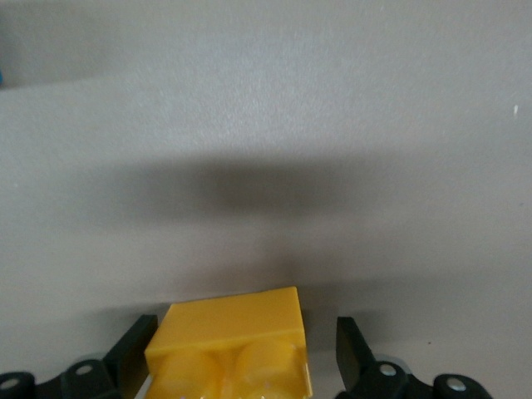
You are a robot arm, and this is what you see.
[INFO] the yellow block at 229,350 sideways correction (m; use signs: + is right): -0.005
